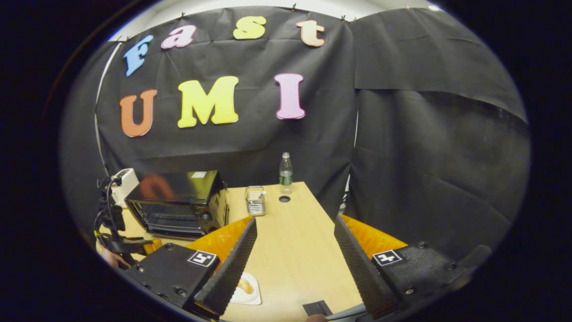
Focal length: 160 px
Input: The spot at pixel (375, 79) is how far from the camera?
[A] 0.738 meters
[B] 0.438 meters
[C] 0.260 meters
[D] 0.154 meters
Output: [A] 0.738 meters
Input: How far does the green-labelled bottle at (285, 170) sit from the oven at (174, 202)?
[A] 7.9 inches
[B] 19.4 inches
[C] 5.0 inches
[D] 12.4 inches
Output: [B] 19.4 inches
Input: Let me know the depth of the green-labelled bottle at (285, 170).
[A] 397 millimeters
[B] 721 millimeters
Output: [B] 721 millimeters
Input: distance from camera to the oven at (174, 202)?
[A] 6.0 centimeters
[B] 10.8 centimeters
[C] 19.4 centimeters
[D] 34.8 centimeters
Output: [D] 34.8 centimeters
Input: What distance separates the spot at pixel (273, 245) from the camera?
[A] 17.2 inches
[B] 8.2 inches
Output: [A] 17.2 inches
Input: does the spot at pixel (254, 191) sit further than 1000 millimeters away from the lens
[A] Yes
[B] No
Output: [B] No
